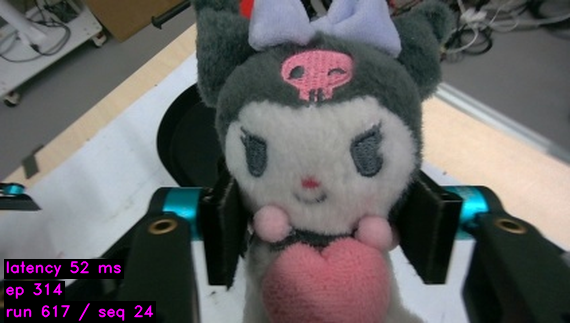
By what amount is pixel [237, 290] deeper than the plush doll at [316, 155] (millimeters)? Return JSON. {"value_mm": 214}
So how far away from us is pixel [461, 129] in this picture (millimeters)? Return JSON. {"value_mm": 332}
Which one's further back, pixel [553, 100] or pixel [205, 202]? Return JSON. {"value": "pixel [553, 100]"}
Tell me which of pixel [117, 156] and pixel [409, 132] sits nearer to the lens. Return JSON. {"value": "pixel [409, 132]"}
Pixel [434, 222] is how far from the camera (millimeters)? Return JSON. {"value_mm": 73}
